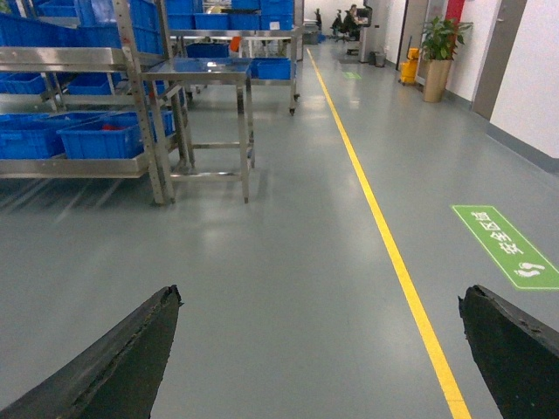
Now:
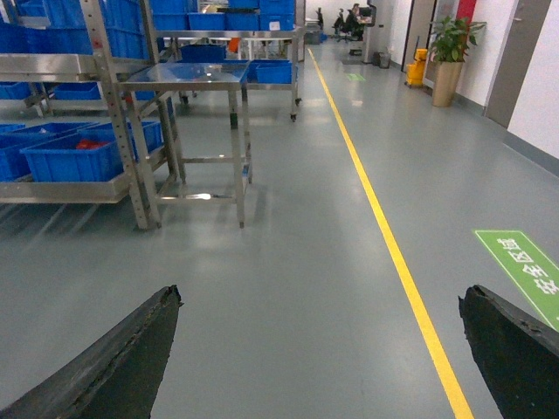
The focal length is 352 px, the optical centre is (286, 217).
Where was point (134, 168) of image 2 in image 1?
[153, 149]
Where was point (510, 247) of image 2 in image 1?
[482, 218]
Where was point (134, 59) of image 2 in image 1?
[151, 54]
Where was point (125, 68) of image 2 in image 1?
[145, 61]
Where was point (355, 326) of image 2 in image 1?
[345, 277]
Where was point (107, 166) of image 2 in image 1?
[131, 146]
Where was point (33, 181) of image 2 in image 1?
[67, 158]
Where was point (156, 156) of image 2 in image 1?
[169, 142]
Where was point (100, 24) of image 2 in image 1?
[128, 23]
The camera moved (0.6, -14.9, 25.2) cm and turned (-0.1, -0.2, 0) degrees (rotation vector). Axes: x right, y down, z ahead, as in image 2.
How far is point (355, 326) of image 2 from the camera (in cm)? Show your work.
Match in image 1: (345, 277)
Lens distortion: small
Corrected for the turn = (345, 277) rotated by (0.1, 0.2, 0) degrees = (346, 276)
Disparity in y = 276 - 326 = -50 px
Pixels from centre = 276 - 217 = 59 px
Depth = (focal length × move down - pixels from centre × move ahead) / disparity = (352 × (-14.9) - 59 × 25.2) / (-50) = (-5244.8 - 1486.8) / (-50) = -6731.6 / (-50) = 134.6 cm
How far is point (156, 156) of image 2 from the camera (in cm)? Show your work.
Match in image 1: (169, 142)
Lens distortion: small
Corrected for the turn = (169, 142) rotated by (0.1, 0.2, 0) degrees = (170, 141)
Disparity in y = 141 - 156 = -15 px
Pixels from centre = 141 - 217 = -76 px
Depth = (focal length × move down - pixels from centre × move ahead) / disparity = (352 × (-14.9) - (-76) × 25.2) / (-15) = (-5244.8 - (-1915.2)) / (-15) = -3329.6 / (-15) = 222.0 cm
